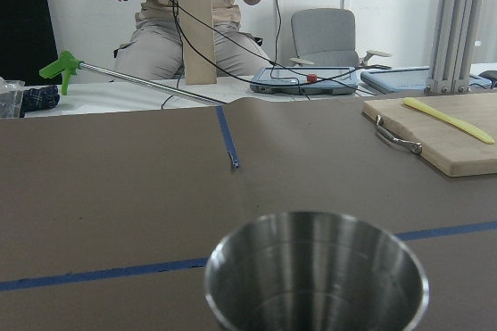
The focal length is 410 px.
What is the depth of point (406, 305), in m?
0.169
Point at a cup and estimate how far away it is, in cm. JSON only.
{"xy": [306, 287], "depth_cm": 20.1}
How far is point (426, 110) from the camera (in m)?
0.566
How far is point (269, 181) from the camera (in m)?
0.423
